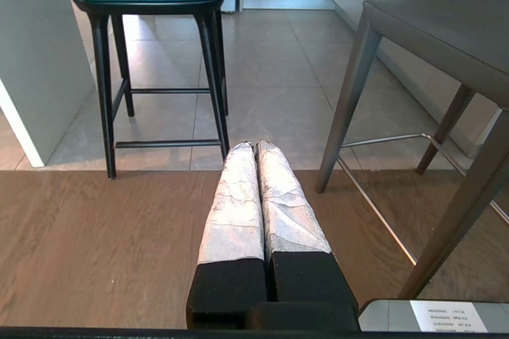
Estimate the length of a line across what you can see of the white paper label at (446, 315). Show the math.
Real size ≈ 10.4 cm
Endpoints: (415, 315), (480, 317)
Size in the image = √((480 - 415)² + (317 - 315)²) = 65 px
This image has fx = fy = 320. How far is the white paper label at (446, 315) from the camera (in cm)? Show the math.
Distance = focal length × real size / size in the image = 320 × 10.4 / 65 = 51.2 cm
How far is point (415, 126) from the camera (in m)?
1.298
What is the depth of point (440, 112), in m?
1.270
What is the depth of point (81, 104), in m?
1.405
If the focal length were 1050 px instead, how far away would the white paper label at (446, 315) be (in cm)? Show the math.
Distance = focal length × real size / size in the image = 1050 × 10.4 / 65 = 168.0 cm
